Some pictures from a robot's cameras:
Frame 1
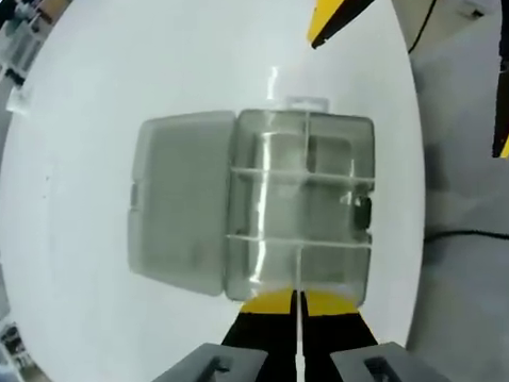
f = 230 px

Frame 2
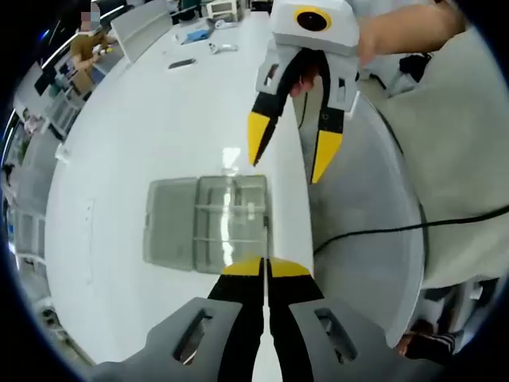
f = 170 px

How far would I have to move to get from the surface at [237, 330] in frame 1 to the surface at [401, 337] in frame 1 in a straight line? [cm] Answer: 23.5
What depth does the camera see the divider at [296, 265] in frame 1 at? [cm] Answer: 20.9
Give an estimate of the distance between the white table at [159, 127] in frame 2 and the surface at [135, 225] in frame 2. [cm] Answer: 25.9
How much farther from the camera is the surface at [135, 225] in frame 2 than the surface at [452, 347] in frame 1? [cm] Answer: 16.2
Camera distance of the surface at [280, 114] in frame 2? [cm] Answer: 15.0
